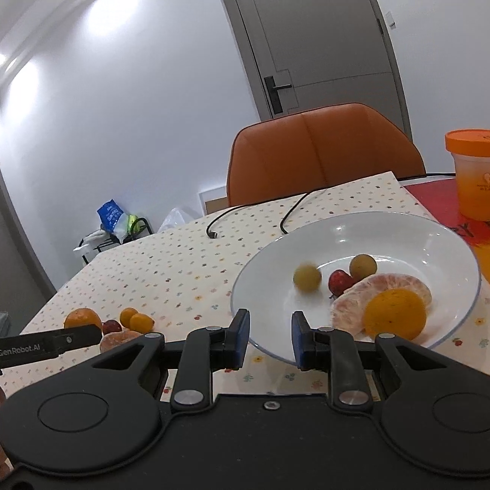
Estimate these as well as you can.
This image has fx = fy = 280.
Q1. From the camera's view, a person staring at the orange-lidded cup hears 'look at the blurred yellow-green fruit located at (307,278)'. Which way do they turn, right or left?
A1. Left

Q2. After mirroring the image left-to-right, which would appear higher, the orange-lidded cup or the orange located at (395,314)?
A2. The orange-lidded cup

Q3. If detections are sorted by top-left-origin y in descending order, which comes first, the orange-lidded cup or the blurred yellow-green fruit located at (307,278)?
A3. The blurred yellow-green fruit

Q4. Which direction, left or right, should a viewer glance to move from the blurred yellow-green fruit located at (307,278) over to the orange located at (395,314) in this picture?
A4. Right

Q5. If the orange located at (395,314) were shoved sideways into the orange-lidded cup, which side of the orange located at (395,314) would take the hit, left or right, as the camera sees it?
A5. Right

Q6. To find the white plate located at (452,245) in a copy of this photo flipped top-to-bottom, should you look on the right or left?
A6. Right

